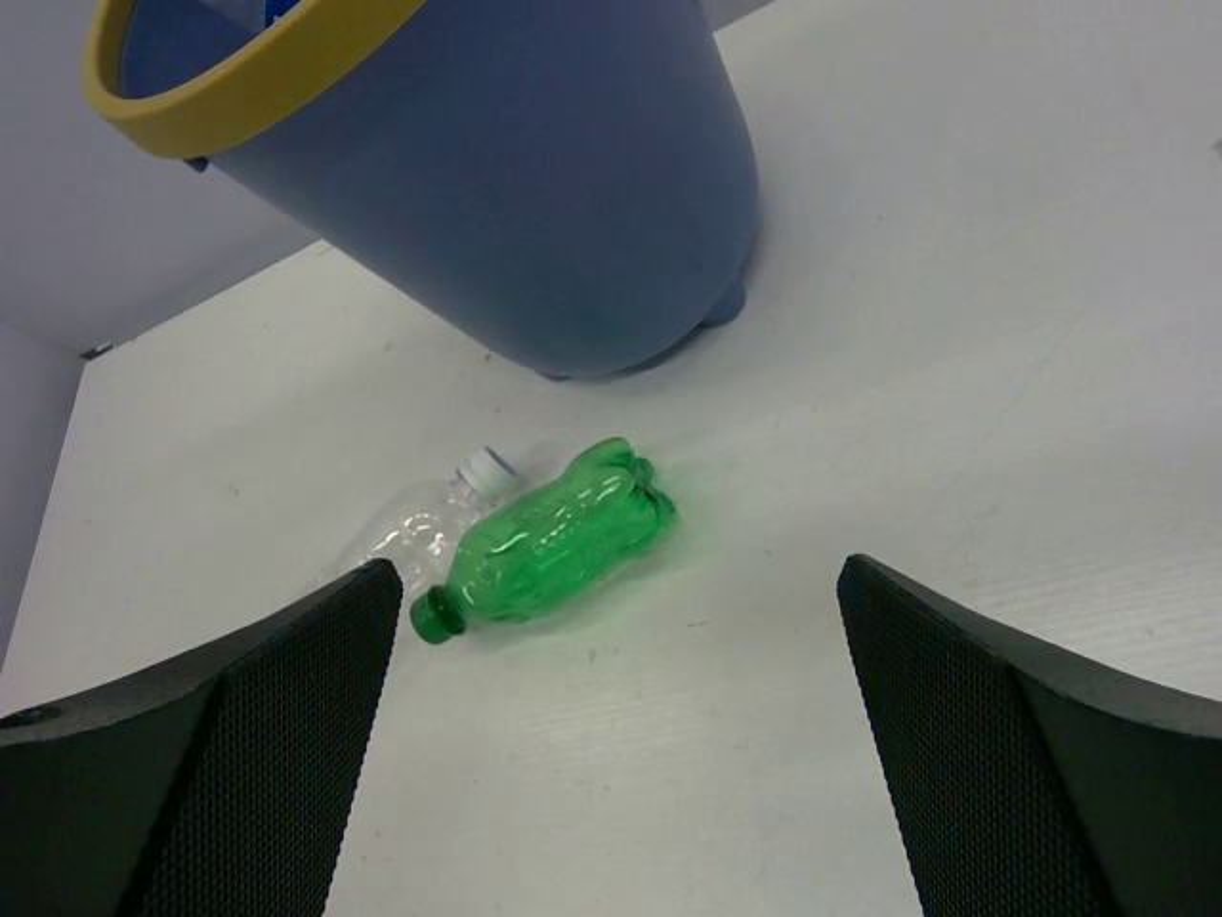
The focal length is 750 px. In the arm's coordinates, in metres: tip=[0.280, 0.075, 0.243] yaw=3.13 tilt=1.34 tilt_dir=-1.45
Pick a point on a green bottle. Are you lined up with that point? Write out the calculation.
Green bottle: at (541, 549)
Spot straight below the gripper: (876, 701)
Offset right in the image ≈ -0.150 m
Offset up in the image ≈ 0.081 m
Image right, in the arm's axes = (cos(yaw), sin(yaw)) = (cos(3.13), sin(3.13)) = (-1.000, 0.012)
Image up, in the arm's axes = (-sin(yaw), cos(yaw)) = (-0.012, -1.000)
Move = offset right × image right + offset up × image up = -0.150 × (-1.000, 0.012) + 0.081 × (-0.012, -1.000) = (0.149, -0.083) m
New position = tip + move = (0.280, 0.075) + (0.149, -0.083) = (0.429, -0.008) m
Length of the move = √(0.149² + (-0.083)²) = 0.171 m
Lined up (within 0.02 m)? 0.171 ≥ 0.02, so no
